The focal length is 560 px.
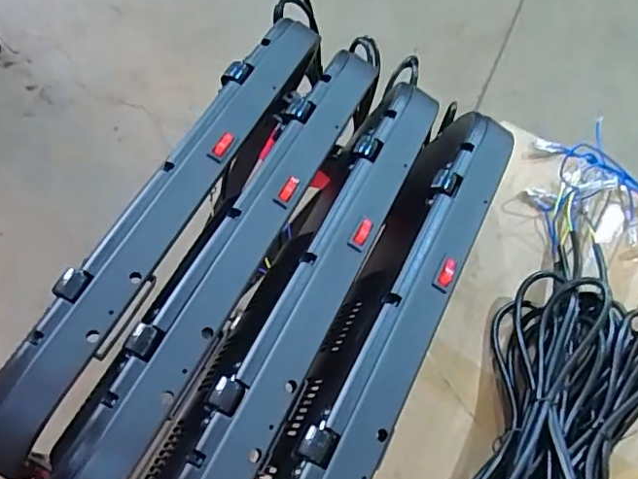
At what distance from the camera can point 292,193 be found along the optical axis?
43.7 cm

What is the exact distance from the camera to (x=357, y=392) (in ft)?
1.228

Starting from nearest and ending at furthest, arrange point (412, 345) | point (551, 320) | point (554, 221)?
point (412, 345), point (551, 320), point (554, 221)

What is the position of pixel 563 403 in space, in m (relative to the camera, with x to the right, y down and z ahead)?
(0.200, 0.135, 0.467)

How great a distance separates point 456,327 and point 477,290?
4.6 centimetres

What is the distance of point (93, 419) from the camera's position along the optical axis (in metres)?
0.347

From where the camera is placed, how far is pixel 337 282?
414 mm

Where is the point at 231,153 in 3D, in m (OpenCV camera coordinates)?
(-0.072, -0.071, 0.457)

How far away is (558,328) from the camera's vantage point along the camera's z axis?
19.52 inches

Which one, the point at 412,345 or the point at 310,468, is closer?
the point at 310,468

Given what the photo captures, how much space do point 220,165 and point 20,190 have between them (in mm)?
1431

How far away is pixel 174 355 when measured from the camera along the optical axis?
0.367m

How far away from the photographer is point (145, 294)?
16.05 inches

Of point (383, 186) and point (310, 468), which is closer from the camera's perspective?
point (310, 468)

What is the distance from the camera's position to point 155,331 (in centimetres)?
37.0

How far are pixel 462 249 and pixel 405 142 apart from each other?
103 mm

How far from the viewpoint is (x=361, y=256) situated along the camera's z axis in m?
0.427

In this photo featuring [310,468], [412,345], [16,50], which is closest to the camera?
[310,468]

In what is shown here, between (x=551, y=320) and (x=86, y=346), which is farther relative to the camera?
(x=551, y=320)

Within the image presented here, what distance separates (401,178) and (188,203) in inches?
6.87

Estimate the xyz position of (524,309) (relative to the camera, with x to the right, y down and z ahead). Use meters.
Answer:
(0.191, 0.066, 0.533)

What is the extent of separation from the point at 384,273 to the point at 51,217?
53.19 inches

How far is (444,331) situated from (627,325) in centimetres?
15.9
